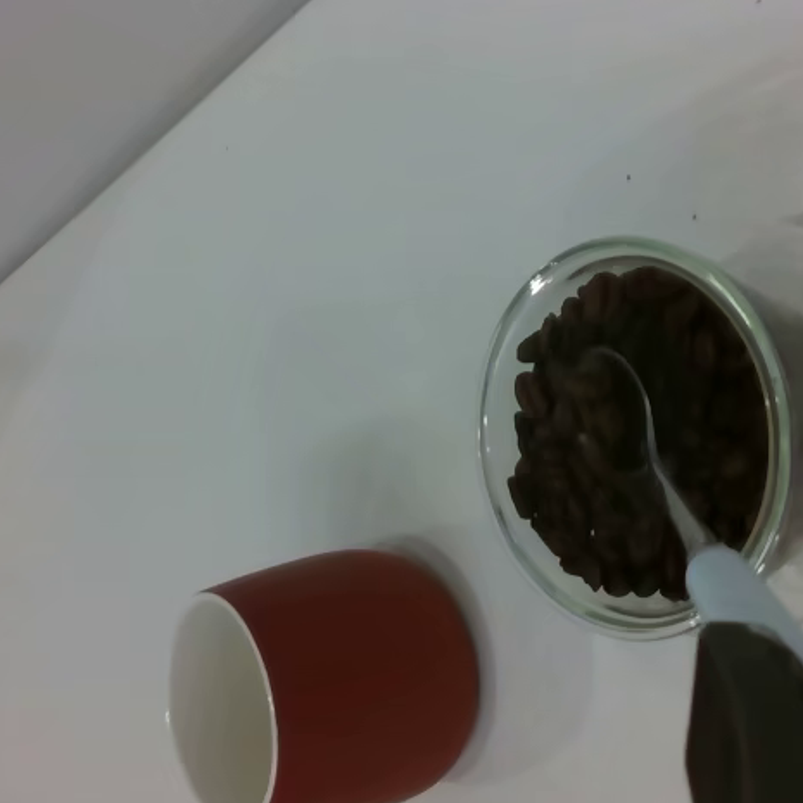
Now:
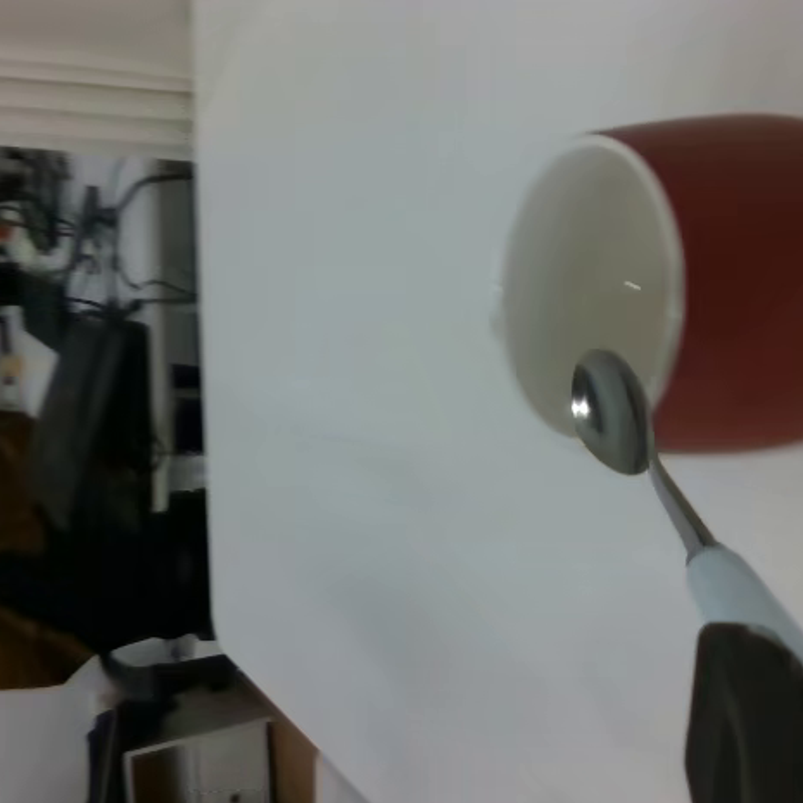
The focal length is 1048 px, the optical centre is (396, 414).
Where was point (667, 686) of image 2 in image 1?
out of view
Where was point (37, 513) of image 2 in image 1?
out of view
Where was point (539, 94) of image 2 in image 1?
[218, 519]
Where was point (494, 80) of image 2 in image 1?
[185, 508]
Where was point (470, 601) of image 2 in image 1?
out of view
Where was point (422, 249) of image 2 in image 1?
[148, 647]
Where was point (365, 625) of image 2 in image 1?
out of view
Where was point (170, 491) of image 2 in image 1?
out of view
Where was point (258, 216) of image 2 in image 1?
[9, 623]
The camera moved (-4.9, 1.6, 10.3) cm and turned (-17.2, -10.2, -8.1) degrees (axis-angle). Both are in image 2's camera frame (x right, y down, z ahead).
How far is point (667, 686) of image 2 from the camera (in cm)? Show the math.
Same point in image 1: out of view, so can't triangulate
Estimated depth ~ 38.8 cm
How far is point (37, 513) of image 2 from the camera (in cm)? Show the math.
Same point in image 1: out of view, so can't triangulate
Estimated depth ~ 235.3 cm
